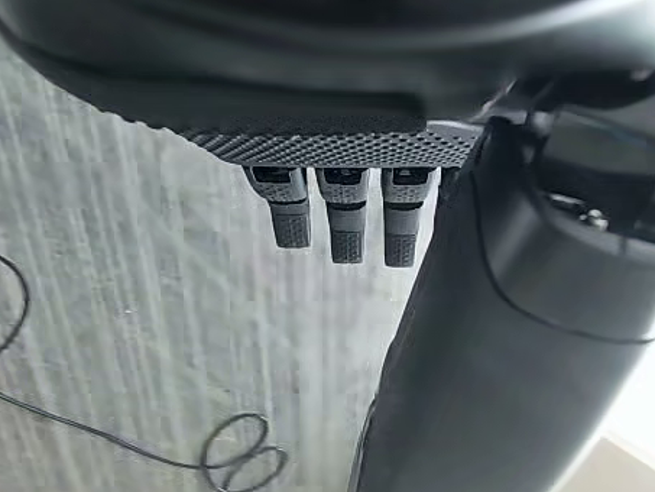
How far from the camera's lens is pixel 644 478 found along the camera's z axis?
1.168 meters

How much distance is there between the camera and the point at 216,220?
0.673m

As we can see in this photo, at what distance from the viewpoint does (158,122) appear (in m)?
0.069

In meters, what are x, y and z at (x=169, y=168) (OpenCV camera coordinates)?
(-0.210, -0.104, 0.626)

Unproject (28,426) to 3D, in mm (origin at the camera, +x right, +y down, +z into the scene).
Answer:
(-400, 244, 648)

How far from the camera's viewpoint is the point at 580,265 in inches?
2.04

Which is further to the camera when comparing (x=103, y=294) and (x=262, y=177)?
(x=103, y=294)

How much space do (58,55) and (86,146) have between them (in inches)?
23.35

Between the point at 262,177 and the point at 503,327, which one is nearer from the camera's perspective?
the point at 503,327

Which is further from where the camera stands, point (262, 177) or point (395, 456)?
point (262, 177)

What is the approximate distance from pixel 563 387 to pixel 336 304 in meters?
0.771

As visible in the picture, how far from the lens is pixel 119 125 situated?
0.589 m

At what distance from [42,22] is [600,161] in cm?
6.8

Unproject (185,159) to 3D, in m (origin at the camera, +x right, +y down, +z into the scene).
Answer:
(-0.190, -0.117, 0.630)

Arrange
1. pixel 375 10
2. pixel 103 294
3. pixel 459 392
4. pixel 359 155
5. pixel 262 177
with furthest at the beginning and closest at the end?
1. pixel 103 294
2. pixel 262 177
3. pixel 359 155
4. pixel 459 392
5. pixel 375 10

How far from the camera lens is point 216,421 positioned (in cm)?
78.8

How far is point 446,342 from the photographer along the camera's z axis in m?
0.065

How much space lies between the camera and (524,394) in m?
0.063

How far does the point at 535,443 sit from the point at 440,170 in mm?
88

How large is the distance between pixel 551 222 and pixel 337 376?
0.881m

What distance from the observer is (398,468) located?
7.9 cm

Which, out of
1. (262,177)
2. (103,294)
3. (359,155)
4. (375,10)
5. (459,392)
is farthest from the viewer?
(103,294)
